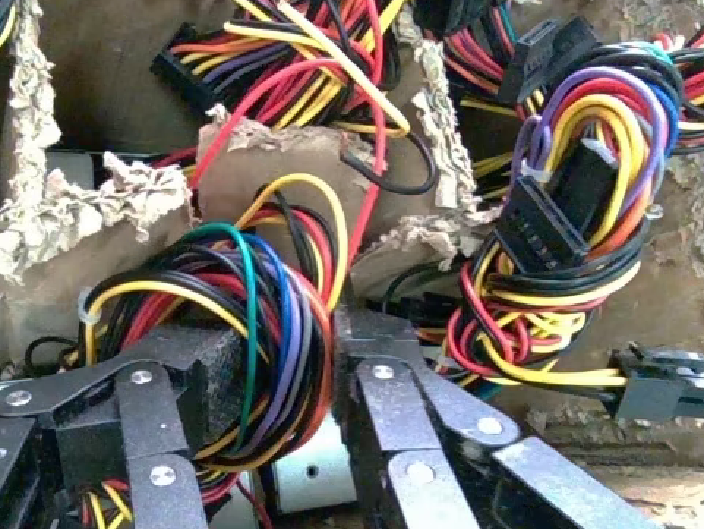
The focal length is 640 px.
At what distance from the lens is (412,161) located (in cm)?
16.4

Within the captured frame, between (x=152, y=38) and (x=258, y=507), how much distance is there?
6.36 inches

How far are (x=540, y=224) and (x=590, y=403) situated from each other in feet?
0.328

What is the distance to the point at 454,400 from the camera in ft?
0.357

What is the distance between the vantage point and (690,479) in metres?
0.188

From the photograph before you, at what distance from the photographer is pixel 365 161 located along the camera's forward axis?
158 millimetres

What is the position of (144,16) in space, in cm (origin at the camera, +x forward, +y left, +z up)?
(15.7, 5.3, 6.3)

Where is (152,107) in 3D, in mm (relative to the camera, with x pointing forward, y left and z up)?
(189, 61, 48)

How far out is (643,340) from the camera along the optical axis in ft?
0.678

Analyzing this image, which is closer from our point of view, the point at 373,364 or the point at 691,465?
the point at 373,364

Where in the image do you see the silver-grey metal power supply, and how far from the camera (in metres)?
(312, 472), 0.228 metres

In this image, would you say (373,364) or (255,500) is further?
(255,500)

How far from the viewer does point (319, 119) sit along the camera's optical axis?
0.158 m

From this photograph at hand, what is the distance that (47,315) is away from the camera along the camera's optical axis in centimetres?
13.7

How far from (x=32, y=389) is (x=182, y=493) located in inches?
1.59

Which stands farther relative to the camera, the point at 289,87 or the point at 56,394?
the point at 289,87

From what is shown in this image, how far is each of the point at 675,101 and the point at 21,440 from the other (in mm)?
129

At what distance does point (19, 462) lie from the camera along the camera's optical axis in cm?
8.7
